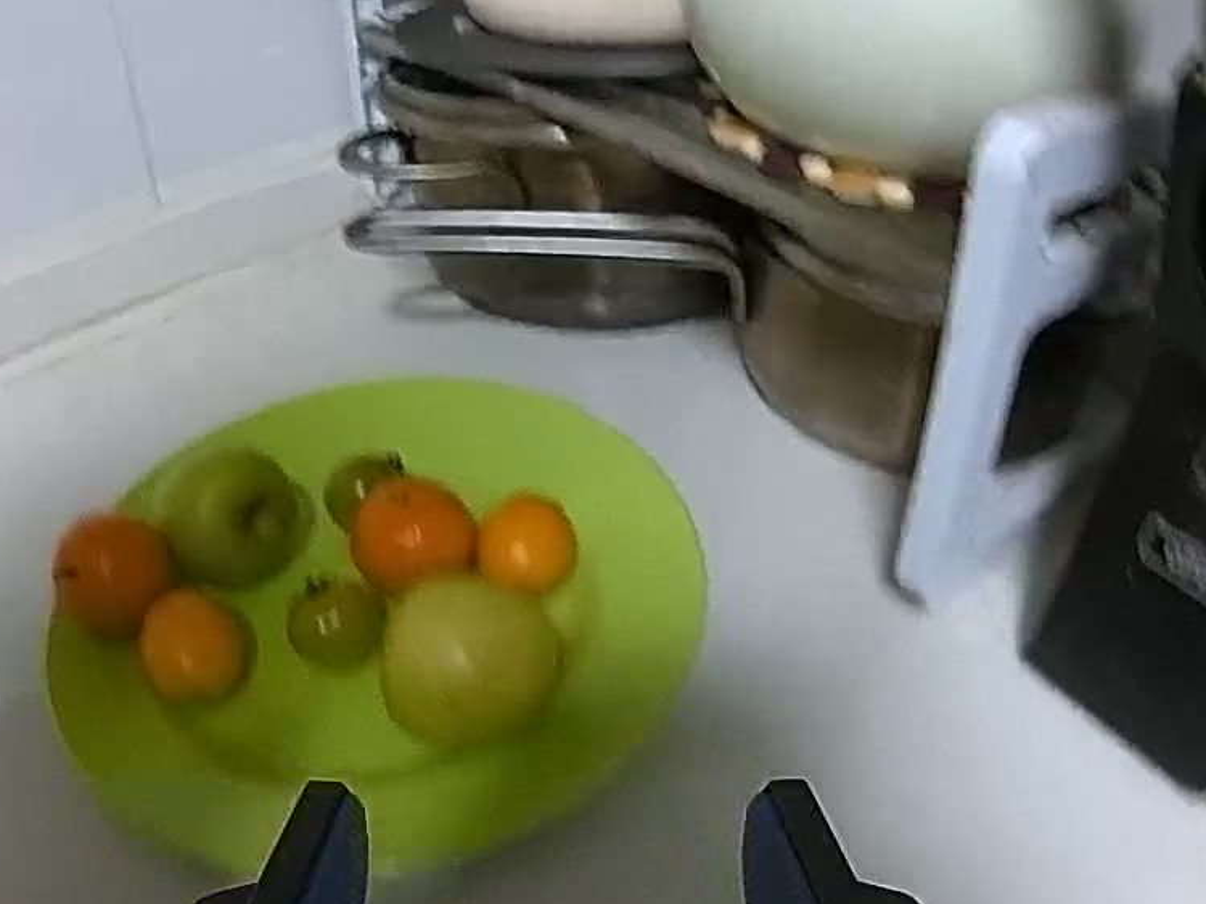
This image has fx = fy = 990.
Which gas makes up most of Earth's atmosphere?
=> Nitrogen
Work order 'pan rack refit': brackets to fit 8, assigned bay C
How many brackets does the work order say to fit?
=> The work order says to fit 8 brackets.
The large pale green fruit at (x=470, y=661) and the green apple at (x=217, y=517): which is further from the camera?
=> The green apple.
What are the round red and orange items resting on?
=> They're resting on a lime-green plate.
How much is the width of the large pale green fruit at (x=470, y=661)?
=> 5.1 centimetres.
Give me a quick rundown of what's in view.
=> A lime-green plate holding red, orange and green round produce sits on a white countertop. Behind it are metal pots with a pale rounded item stacked on top, plus a white handle-like object and a dark item on the right. Two dark gripper fingertips show at the bottom edge.
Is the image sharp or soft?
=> It's soft, with noticeable blur across the scene.
